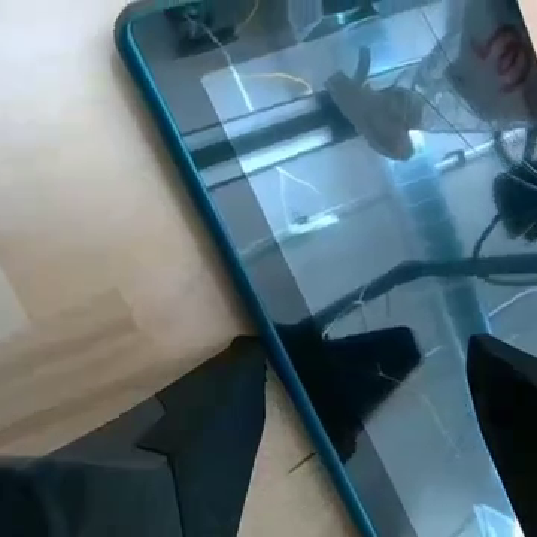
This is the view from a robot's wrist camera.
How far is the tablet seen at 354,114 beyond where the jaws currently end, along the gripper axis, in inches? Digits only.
1.0
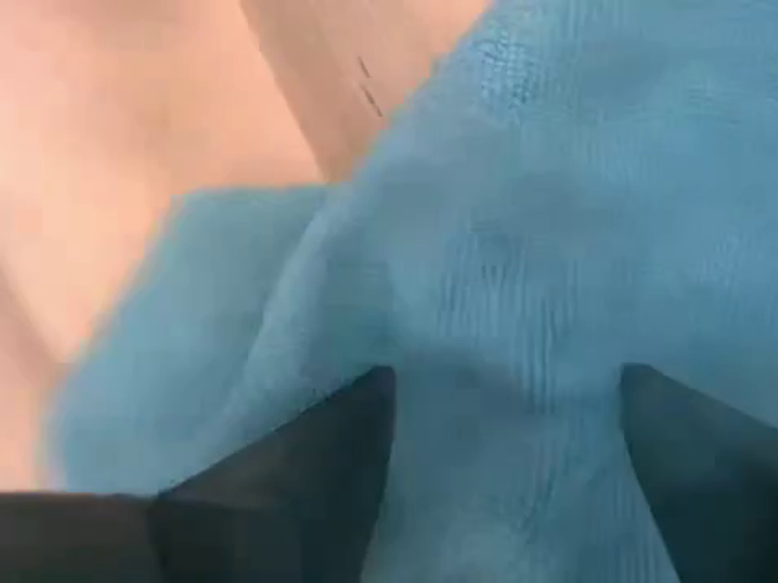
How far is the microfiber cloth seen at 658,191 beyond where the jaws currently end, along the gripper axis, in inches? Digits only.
0.4
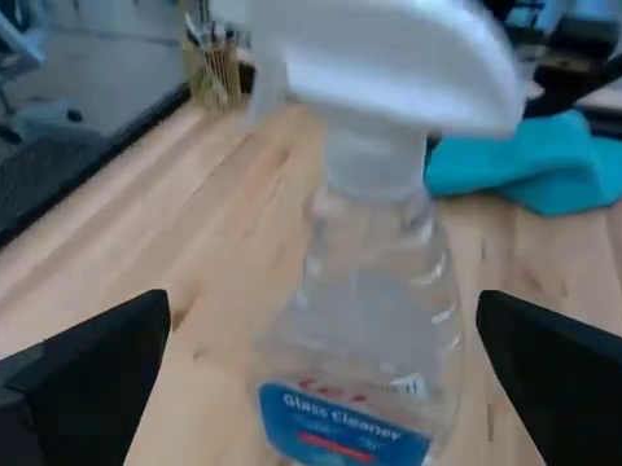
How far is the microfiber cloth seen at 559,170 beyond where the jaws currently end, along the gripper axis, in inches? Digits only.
13.5
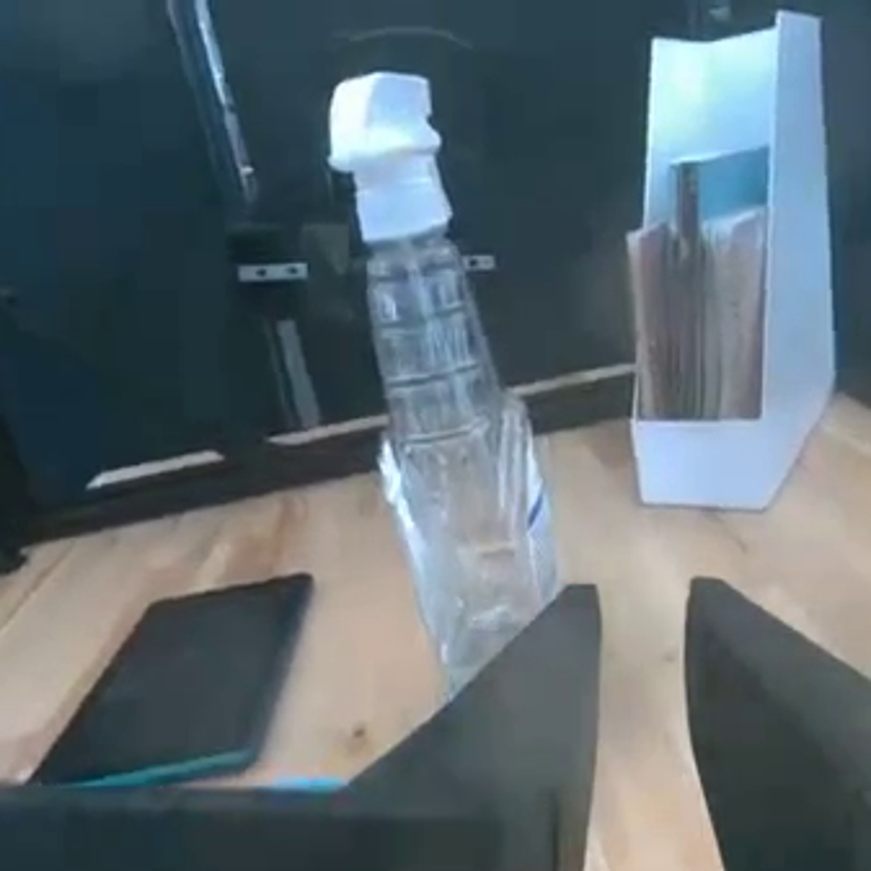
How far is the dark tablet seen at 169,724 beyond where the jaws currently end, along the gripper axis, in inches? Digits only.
9.9
